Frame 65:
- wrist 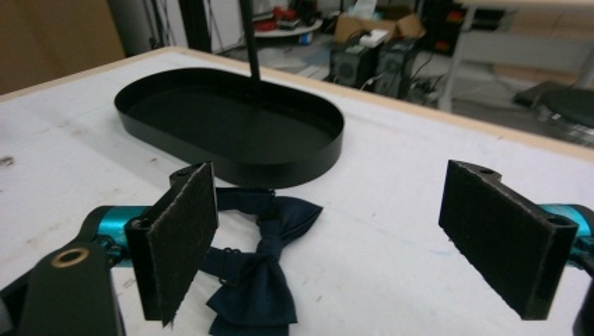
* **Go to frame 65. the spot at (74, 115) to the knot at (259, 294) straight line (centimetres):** 37.6
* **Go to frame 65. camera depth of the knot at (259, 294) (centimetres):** 18.2
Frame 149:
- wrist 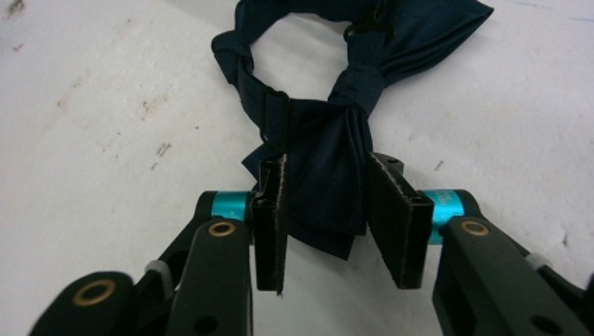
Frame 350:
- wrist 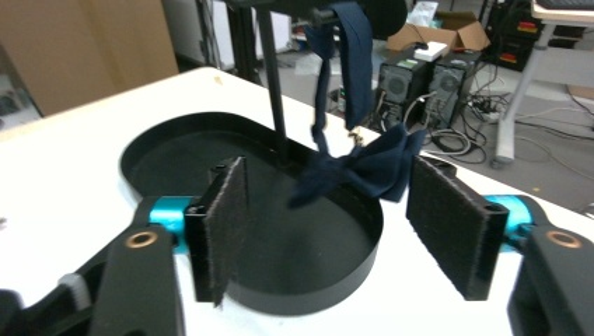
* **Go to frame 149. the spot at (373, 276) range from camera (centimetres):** 10.6
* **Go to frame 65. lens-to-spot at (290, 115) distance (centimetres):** 38.7
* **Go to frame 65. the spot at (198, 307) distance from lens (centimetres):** 19.1
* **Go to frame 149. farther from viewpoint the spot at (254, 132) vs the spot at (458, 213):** spot at (254, 132)
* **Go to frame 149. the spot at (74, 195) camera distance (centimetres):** 16.3
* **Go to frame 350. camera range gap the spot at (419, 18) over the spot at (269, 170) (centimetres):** 193.0
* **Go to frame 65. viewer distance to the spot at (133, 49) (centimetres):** 224.4
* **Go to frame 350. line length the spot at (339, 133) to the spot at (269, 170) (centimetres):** 12.4
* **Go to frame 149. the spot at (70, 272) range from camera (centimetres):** 14.7
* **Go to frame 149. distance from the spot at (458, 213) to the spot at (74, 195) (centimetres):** 18.3
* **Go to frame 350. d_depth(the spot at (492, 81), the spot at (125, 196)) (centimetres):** 181.9
